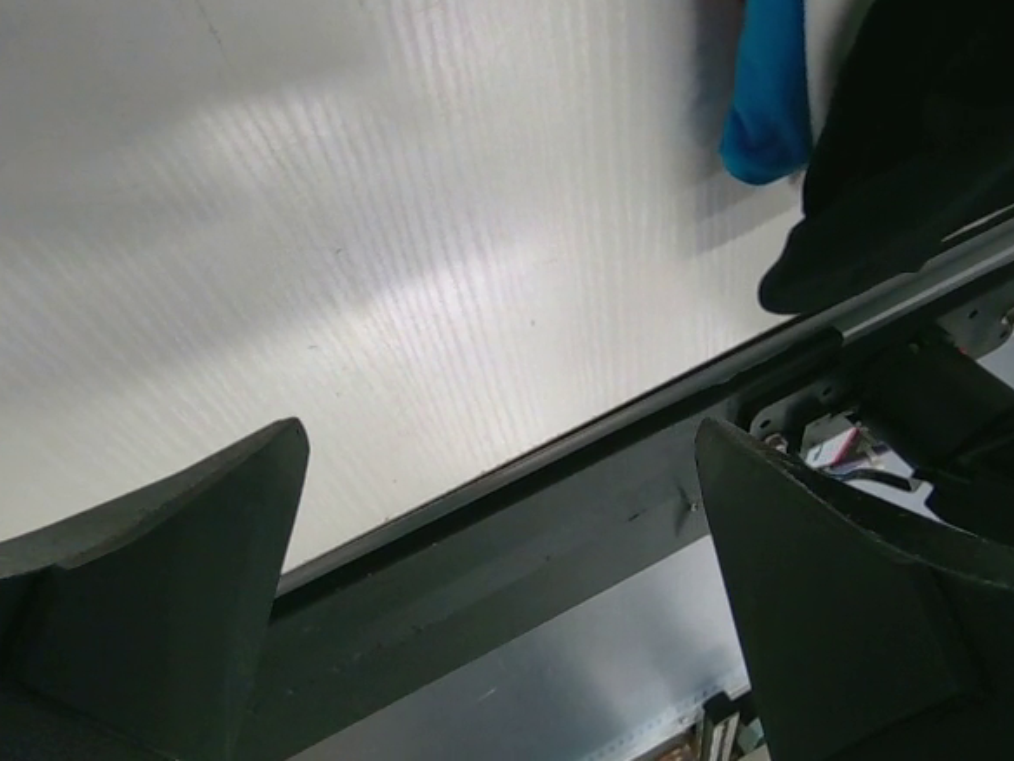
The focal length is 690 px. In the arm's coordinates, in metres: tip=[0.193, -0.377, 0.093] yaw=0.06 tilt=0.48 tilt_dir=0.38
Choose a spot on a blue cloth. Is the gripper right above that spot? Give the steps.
Blue cloth: at (766, 139)
Spot straight below the gripper: (368, 256)
Offset right in the picture ≈ 0.111 m
Offset up in the picture ≈ 0.028 m
Picture right, in the arm's axes = (cos(yaw), sin(yaw)) = (cos(0.06), sin(0.06)) = (0.998, 0.060)
Picture up, in the arm's axes = (-sin(yaw), cos(yaw)) = (-0.060, 0.998)
Move = offset right × picture right + offset up × picture up = 0.111 × (0.998, 0.060) + 0.028 × (-0.060, 0.998) = (0.109, 0.035) m
Goal = tip + move = (0.193, -0.377) + (0.109, 0.035) = (0.302, -0.342) m
Length of the move = √(0.109² + 0.035²) = 0.114 m
Lined up (within 0.02 m)? 0.114 ≥ 0.02, so no
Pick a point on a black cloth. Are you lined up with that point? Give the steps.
Black cloth: at (940, 136)
Spot straight below the gripper: (368, 256)
Offset right in the picture ≈ 0.103 m
Offset up in the picture ≈ 0.052 m
Picture right, in the arm's axes = (cos(yaw), sin(yaw)) = (cos(0.06), sin(0.06)) = (0.998, 0.060)
Picture up, in the arm's axes = (-sin(yaw), cos(yaw)) = (-0.060, 0.998)
Move = offset right × picture right + offset up × picture up = 0.103 × (0.998, 0.060) + 0.052 × (-0.060, 0.998) = (0.100, 0.058) m
Goal = tip + move = (0.193, -0.377) + (0.100, 0.058) = (0.293, -0.319) m
Length of the move = √(0.100² + 0.058²) = 0.116 m
Lined up (within 0.02 m)? 0.116 ≥ 0.02, so no
